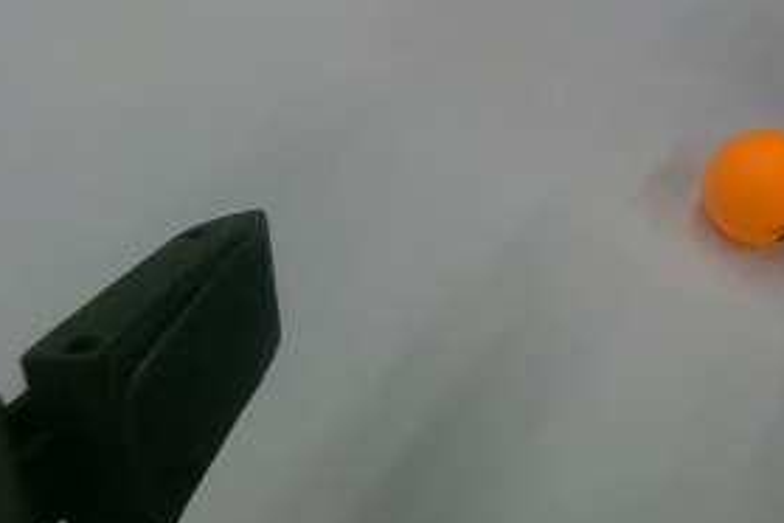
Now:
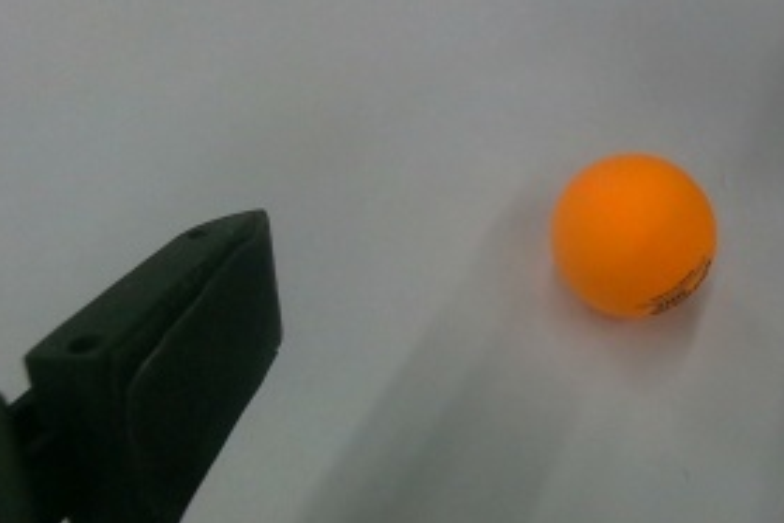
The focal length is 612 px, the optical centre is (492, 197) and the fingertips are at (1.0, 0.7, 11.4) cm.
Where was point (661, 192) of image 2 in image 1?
out of view
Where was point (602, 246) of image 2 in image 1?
[746, 186]
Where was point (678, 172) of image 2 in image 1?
out of view
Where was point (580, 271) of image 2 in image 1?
[721, 205]
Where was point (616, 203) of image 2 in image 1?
[757, 158]
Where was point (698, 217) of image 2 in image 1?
out of view
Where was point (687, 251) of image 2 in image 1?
out of view
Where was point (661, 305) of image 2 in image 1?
out of view
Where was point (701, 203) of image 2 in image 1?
out of view
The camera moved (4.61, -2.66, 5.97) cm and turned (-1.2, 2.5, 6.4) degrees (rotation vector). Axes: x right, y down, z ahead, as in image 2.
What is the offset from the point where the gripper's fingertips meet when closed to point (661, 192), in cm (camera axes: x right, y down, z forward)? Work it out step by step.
Same point in image 1: out of view, so can't triangulate
Estimated depth ≈ 13.8 cm
Right of the camera = (x - centre x) · depth / focal length = (661 - 492) · 13.8 / 612 = 3.8 cm
Down from the camera = (y - centre y) · depth / focal length = (192 - 197) · 13.8 / 612 = -0.1 cm
Offset = (right, down, depth) - fingertips = (3.8, -0.1, 13.8) - (1.0, 0.7, 11.4) = (2.8, -0.8, 2.4) cm
Would closing now pinch that exact spot? no
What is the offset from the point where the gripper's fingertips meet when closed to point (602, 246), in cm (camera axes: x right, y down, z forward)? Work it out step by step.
Same point in image 1: (746, 186)
Lens distortion: small
Without the rotation = (746, 186) rotated by (1.2, -2.5, -6.4) degrees = (712, 147)
Shift in x = 712 - 602 = 110 px
Pixels from centre = 712 - 492 = 220 px
Depth = (focal length · move right - pixels from centre · move ahead) / shift = (612 · 4.61 - 220 · 5.97) / 110 = (2821.32 - 1313.4) / 110 = 1507.92 / 110 = 13.7 cm
Right of the camera = (x - centre x) · depth / focal length = (602 - 492) · 13.7 / 612 = 2.5 cm
Down from the camera = (y - centre y) · depth / focal length = (246 - 197) · 13.7 / 612 = 1.1 cm
Offset = (right, down, depth) - fingertips = (2.5, 1.1, 13.7) - (1.0, 0.7, 11.4) = (1.5, 0.4, 2.3) cm
Would closing now pinch that exact spot? no
